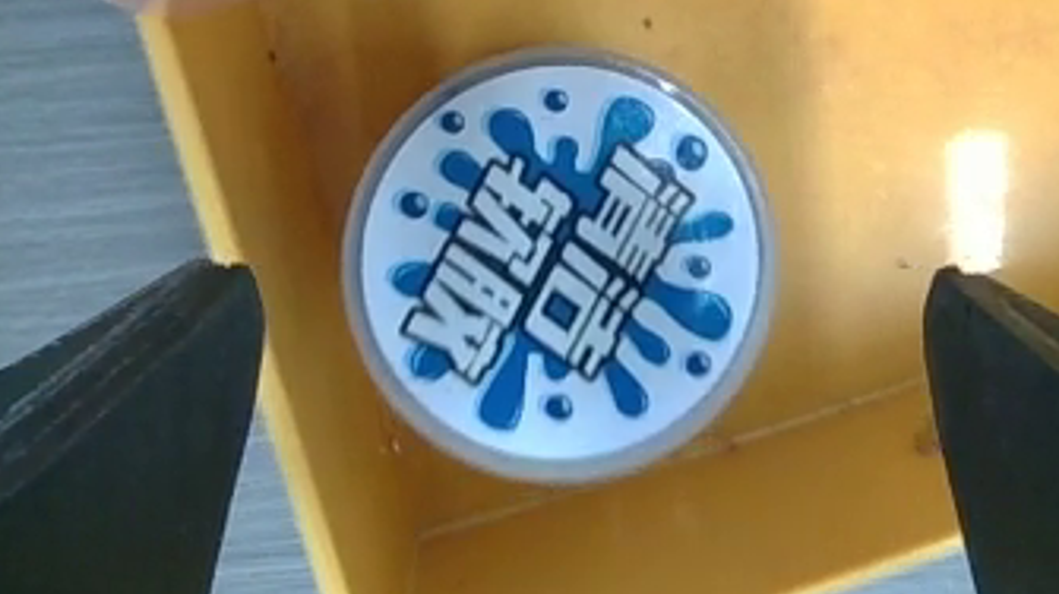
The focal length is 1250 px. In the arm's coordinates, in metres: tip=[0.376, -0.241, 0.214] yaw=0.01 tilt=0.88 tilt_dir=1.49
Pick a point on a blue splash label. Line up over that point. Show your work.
Blue splash label: at (557, 222)
Where the gripper would land: (569, 272)
Offset right in the image ≈ -0.002 m
Offset up in the image ≈ 0.007 m
Image right, in the arm's axes = (cos(yaw), sin(yaw)) = (cos(0.01), sin(0.01)) = (1.000, 0.010)
Image up, in the arm's axes = (-sin(yaw), cos(yaw)) = (-0.010, 1.000)
Move = offset right × image right + offset up × image up = -0.002 × (1.000, 0.010) + 0.007 × (-0.010, 1.000) = (-0.002, 0.007) m
New position = tip + move = (0.376, -0.241) + (-0.002, 0.007) = (0.374, -0.234) m
Distance to move = √((-0.002)² + 0.007²) = 0.007 m
Already lined up (within 0.02 m)? 0.007 < 0.02, so yes
